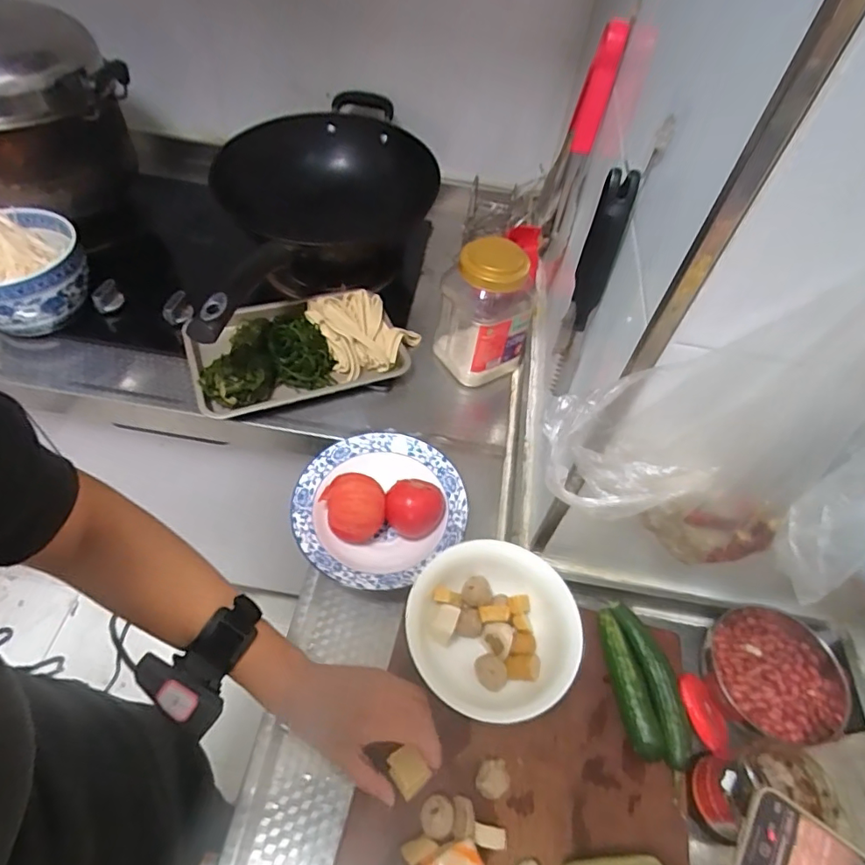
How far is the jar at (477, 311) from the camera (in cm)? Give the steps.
Endpoints: (496, 236), (473, 387)
Physical size ≈ 20.0 cm
Size in the image = sqrt((496 - 473)^2 + (387 - 236)^2) = 153 px
Focal length ≈ 530 px
Depth = focal length * physical size / size in the image = 530 * 20.0 / 153 = 69.3 cm
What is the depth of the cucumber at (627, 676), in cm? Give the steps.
Endpoints: (602, 609), (653, 762)
Physical size ≈ 14.5 cm
Size in the image = sqrt((653 - 602)^2 + (762 - 609)^2) = 161 px
Depth = focal length * physical size / size in the image = 530 * 14.5 / 161 = 47.7 cm
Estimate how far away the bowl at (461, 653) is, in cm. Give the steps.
Endpoints: (493, 539), (493, 724)
Physical size ≈ 16.4 cm
Size in the image = 724 - 539 = 185 px
Depth = focal length * physical size / size in the image = 530 * 16.4 / 185 = 47.0 cm
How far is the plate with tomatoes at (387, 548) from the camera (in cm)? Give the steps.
Endpoints: (289, 510), (468, 510)
Physical size ≈ 18.9 cm
Size in the image = 468 - 289 = 179 px
Depth = focal length * physical size / size in the image = 530 * 18.9 / 179 = 56.0 cm
